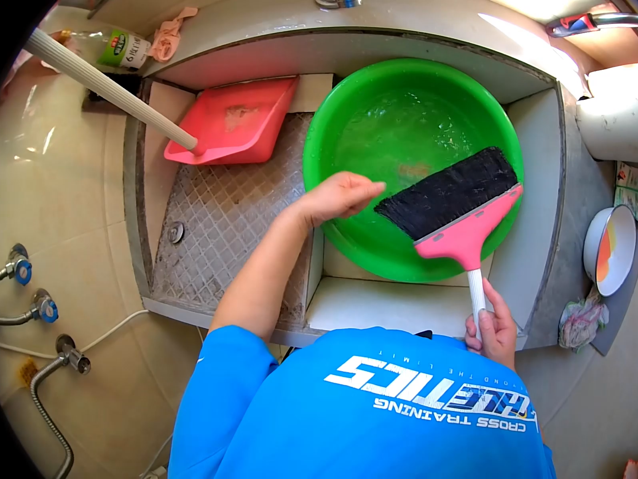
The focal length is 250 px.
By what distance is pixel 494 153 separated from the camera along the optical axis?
282 millimetres

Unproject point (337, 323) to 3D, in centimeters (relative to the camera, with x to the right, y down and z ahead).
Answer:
(2.9, 13.6, 38.3)

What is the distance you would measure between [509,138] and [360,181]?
27.6 cm

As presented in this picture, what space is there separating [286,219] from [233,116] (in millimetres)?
306

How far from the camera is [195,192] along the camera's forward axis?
45.4 cm

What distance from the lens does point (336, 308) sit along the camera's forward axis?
0.428m

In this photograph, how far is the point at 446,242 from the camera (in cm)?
28.0

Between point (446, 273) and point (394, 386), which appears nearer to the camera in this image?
point (394, 386)

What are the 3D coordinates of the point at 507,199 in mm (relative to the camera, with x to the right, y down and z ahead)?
(258, -58, 263)

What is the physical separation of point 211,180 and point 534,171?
25.09 inches

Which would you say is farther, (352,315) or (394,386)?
(352,315)

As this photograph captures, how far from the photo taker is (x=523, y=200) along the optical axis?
346 mm

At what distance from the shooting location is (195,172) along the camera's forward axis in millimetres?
464

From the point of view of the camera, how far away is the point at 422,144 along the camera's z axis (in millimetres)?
401

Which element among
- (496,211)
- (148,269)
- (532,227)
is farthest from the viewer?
(148,269)

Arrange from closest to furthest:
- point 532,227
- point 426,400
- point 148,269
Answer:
point 426,400 < point 532,227 < point 148,269

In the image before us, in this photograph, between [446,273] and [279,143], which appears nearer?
[446,273]

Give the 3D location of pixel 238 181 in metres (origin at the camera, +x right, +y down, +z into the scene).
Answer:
(-0.155, -0.110, 0.441)

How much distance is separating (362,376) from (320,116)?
0.350 m

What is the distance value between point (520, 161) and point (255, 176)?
48.1 cm

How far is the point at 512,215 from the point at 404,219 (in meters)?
0.225

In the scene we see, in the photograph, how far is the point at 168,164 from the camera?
1.457 feet

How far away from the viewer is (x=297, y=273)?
380 millimetres
